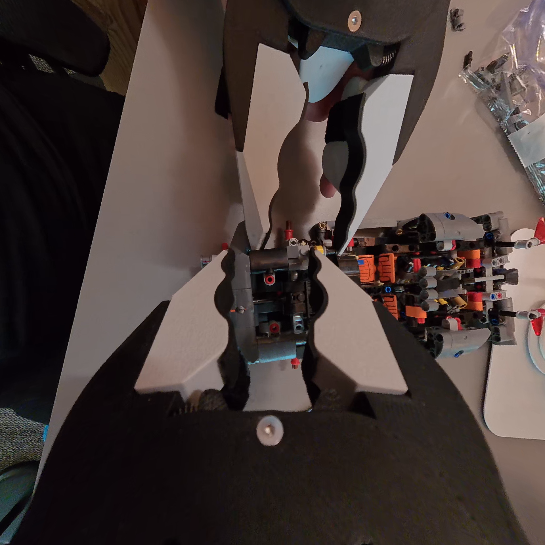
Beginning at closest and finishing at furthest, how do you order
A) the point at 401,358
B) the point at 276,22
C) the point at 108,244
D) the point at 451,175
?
the point at 401,358, the point at 276,22, the point at 108,244, the point at 451,175

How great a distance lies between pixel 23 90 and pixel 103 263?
273mm

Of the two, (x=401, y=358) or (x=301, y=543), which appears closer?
(x=301, y=543)

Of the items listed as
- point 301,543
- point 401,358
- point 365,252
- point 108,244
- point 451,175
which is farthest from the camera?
point 451,175

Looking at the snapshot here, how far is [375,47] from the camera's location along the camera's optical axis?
10.2 cm

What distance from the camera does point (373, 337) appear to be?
0.076m

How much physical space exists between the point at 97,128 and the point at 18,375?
0.319 metres

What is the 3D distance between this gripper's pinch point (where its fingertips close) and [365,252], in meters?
0.096

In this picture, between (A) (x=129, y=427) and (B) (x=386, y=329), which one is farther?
(B) (x=386, y=329)

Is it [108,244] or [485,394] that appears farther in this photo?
[485,394]

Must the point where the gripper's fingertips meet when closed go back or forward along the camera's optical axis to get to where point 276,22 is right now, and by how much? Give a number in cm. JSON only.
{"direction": "back", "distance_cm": 6.2}

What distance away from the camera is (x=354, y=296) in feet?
0.308

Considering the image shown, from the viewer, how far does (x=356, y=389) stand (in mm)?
62

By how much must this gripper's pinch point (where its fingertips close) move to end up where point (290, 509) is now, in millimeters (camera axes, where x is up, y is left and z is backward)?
(-56, -3, 113)

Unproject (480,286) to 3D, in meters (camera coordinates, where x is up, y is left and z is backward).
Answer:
(-0.014, -0.198, -0.217)

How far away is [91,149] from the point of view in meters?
0.275

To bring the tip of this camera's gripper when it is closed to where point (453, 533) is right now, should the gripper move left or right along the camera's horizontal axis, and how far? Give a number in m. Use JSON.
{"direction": "right", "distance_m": 0.029}

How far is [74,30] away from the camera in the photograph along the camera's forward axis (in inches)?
11.62

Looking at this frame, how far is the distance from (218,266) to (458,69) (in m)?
0.332

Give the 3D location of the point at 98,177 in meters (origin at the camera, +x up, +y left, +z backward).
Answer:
(0.116, 0.213, -0.279)

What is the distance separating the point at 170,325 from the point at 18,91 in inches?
14.87

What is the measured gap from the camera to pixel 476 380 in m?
0.241

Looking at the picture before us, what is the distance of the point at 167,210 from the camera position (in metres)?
0.177

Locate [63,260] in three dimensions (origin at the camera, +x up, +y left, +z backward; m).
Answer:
(0.012, 0.211, -0.230)

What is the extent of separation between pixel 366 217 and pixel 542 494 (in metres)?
0.375

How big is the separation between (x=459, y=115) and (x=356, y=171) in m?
0.212

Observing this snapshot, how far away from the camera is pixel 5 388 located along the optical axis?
0.290 m
